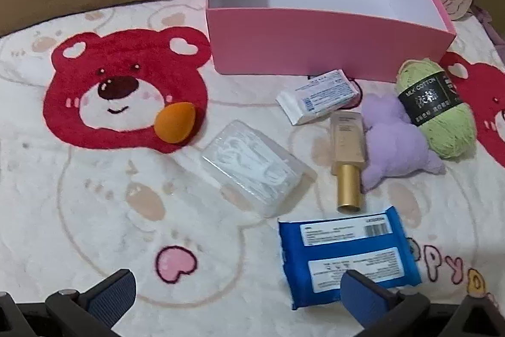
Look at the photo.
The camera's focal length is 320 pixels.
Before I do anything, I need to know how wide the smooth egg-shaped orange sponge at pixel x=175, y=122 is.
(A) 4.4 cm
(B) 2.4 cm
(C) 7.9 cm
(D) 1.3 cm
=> (A)
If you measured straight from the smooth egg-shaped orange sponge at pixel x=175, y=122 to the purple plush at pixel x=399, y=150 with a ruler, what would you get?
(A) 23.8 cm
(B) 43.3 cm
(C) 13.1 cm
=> (A)
